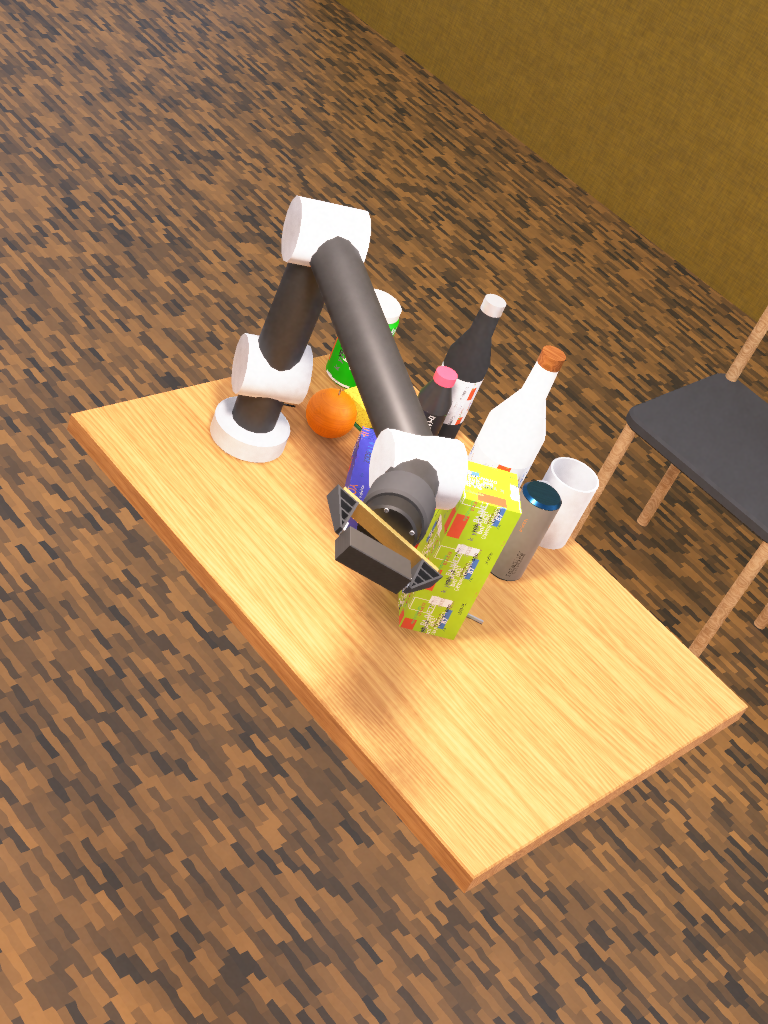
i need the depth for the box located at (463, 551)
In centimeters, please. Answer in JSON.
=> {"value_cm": 162}
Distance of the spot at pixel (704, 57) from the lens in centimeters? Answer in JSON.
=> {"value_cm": 446}
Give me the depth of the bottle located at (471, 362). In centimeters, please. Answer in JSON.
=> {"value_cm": 191}
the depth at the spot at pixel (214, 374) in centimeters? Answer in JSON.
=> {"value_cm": 338}
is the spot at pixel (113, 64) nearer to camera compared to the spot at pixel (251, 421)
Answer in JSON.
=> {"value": false}
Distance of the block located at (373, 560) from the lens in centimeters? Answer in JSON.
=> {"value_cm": 134}
